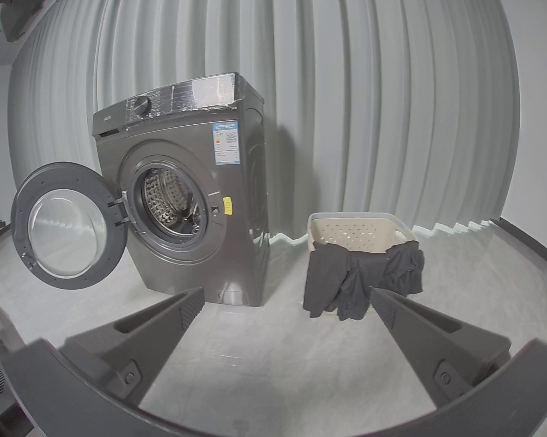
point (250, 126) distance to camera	0.51 meters
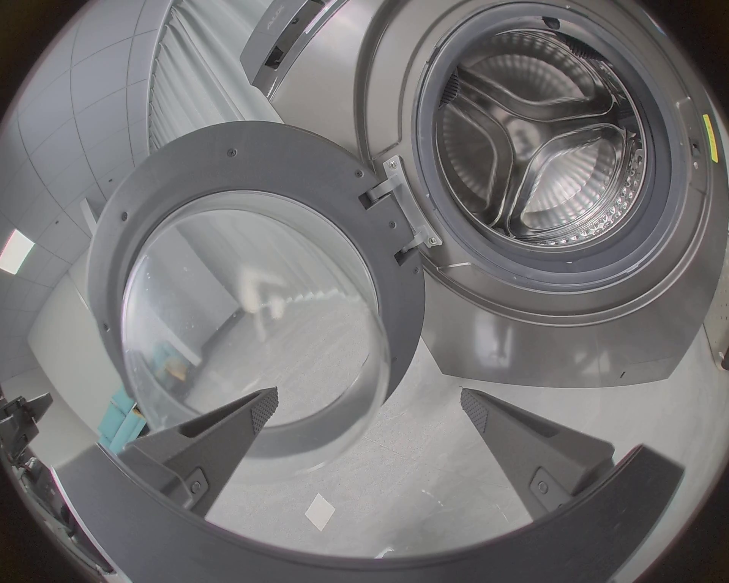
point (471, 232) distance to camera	0.23 meters
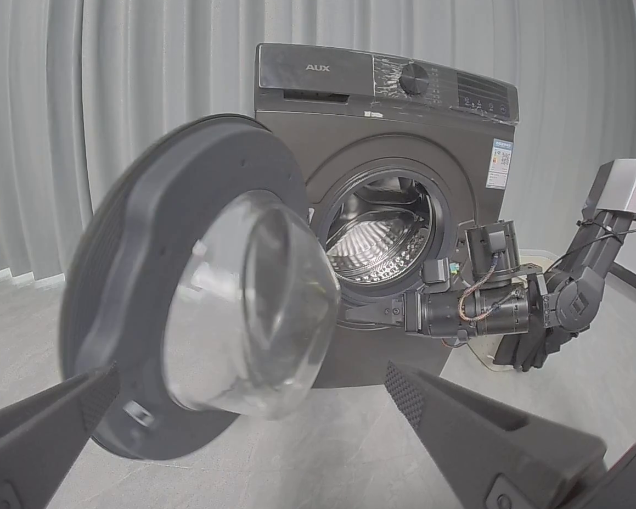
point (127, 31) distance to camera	0.65 meters
